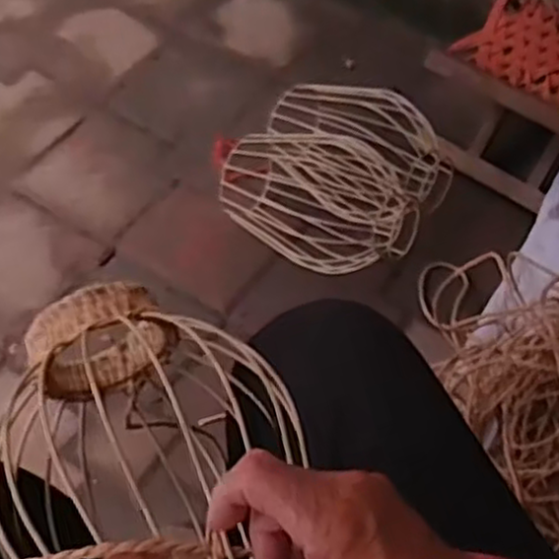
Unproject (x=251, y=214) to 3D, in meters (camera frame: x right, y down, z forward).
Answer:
(-0.035, -0.090, 1.087)

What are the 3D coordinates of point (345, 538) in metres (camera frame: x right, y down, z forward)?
(0.027, 0.105, 0.296)

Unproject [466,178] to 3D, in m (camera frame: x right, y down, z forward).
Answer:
(0.291, -0.152, 1.147)

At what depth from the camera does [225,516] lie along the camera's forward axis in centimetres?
33.0

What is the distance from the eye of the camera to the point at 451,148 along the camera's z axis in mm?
1157

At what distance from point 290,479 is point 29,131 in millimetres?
1067

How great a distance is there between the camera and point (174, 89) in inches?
50.66

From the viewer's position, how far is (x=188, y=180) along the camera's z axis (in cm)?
117.2

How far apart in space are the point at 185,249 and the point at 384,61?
0.510 metres

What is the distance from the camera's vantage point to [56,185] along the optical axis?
1185 mm

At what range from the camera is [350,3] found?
4.581ft

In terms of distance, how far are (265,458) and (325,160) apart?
790mm

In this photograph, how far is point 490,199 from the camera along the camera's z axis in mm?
1128

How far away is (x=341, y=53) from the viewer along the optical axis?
4.340ft

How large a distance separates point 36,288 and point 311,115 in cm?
44.8

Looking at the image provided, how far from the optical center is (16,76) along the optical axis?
133.1 centimetres

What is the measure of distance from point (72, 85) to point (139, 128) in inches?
6.31
